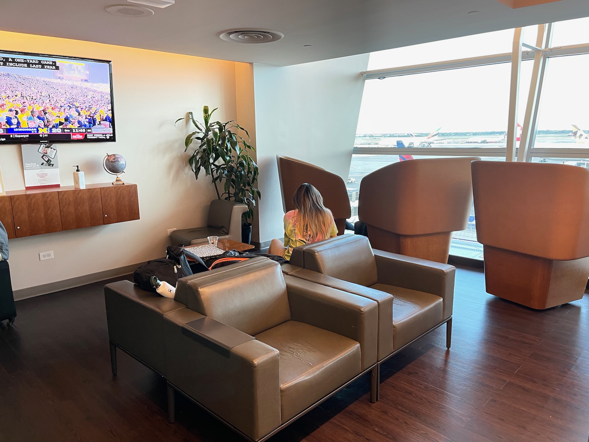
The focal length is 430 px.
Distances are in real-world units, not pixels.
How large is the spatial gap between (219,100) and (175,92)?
24.9 inches

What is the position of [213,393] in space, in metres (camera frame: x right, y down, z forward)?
(-0.39, 0.83, 2.04)

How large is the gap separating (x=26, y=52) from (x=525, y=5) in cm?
435

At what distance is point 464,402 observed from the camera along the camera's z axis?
254 centimetres

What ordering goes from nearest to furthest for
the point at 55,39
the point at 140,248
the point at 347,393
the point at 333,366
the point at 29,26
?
1. the point at 333,366
2. the point at 347,393
3. the point at 29,26
4. the point at 55,39
5. the point at 140,248

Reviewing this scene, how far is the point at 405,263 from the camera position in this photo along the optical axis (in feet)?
10.5

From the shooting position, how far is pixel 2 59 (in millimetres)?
3906

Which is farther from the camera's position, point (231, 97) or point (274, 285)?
point (231, 97)

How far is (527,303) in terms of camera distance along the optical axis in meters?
3.93

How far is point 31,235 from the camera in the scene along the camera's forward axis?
4.08 meters

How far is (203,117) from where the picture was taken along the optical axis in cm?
555

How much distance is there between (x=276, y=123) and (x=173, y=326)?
4158mm

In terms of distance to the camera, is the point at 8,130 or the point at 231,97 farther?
the point at 231,97

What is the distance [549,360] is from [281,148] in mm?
4119

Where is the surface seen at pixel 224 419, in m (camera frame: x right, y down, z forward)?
(-0.33, 0.94, 2.01)

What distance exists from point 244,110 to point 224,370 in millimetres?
4423

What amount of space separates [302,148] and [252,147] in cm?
87

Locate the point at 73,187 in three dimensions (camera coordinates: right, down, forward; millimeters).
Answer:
(-2267, -343, 4371)

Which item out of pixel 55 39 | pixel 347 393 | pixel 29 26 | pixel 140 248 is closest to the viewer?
pixel 347 393

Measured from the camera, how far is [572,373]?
2846 mm

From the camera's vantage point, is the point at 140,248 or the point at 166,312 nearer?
the point at 166,312

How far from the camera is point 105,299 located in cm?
276

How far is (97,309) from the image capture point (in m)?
4.00
